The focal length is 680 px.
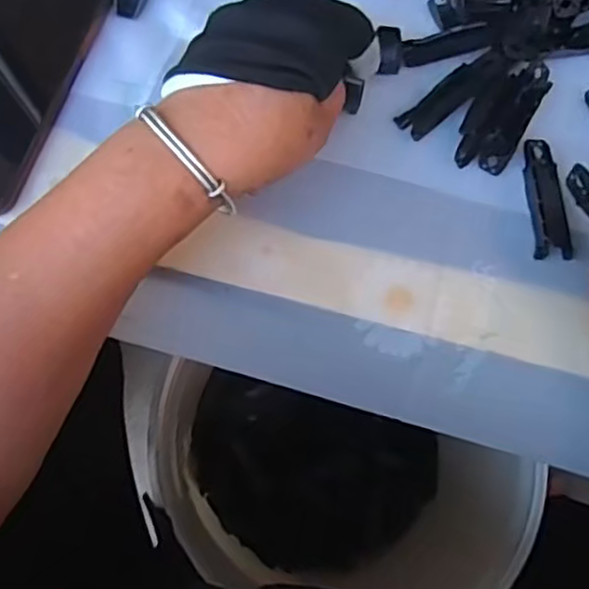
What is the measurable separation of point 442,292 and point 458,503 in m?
0.373

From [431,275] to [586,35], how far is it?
6.53 inches

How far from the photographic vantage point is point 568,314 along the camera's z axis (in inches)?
13.54

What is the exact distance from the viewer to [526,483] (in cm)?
54.4

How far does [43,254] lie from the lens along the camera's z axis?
0.931 feet

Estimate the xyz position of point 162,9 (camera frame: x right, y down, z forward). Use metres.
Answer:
(-0.079, -0.171, 0.382)

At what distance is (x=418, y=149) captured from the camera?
1.202 feet

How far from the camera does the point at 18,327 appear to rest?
282 millimetres

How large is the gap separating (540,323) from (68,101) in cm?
27.4

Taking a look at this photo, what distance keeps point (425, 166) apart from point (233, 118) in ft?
0.408

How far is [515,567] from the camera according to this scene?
0.518 meters

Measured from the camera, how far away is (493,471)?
0.618 metres

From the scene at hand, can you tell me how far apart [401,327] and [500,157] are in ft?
0.350

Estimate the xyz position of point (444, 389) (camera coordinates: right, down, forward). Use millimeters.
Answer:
(74, 44, 358)

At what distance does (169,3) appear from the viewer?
383 mm

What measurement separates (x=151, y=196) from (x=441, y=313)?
158 mm

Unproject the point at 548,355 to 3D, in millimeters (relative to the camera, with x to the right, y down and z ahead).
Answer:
(121, 26, 343)

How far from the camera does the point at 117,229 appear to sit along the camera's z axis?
0.283 metres

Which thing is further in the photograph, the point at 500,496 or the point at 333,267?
the point at 500,496
